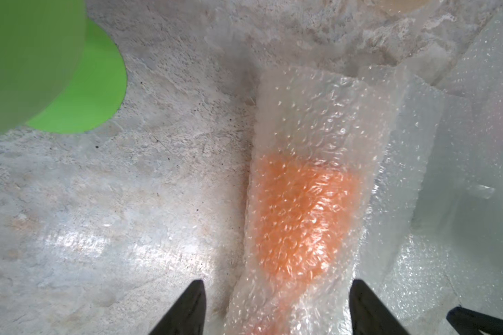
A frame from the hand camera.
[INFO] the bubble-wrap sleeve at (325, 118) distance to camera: 15.1cm.
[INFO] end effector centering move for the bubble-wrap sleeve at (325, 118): Right by 3.2cm, up by 4.1cm.
